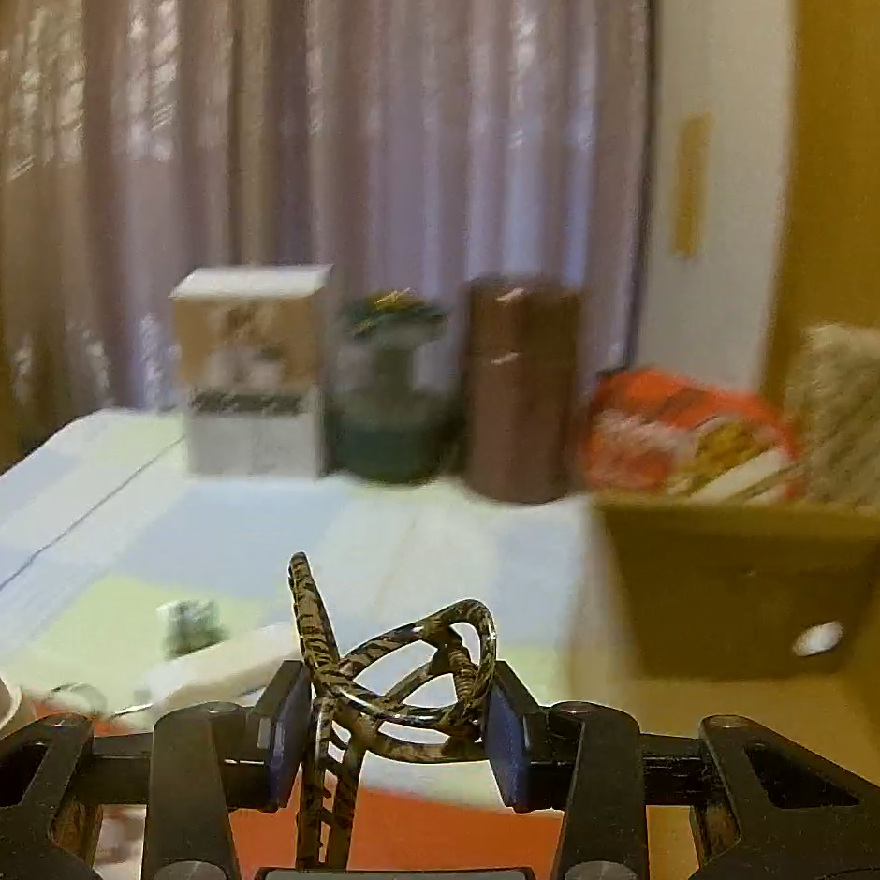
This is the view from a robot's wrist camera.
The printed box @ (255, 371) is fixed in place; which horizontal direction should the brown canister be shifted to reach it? left
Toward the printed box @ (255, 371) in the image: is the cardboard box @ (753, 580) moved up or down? up
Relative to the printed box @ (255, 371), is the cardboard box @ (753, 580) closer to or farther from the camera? closer
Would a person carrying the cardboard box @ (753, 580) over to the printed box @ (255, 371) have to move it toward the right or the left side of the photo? left
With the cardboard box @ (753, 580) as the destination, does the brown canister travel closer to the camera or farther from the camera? closer
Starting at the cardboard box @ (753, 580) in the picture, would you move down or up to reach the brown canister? up
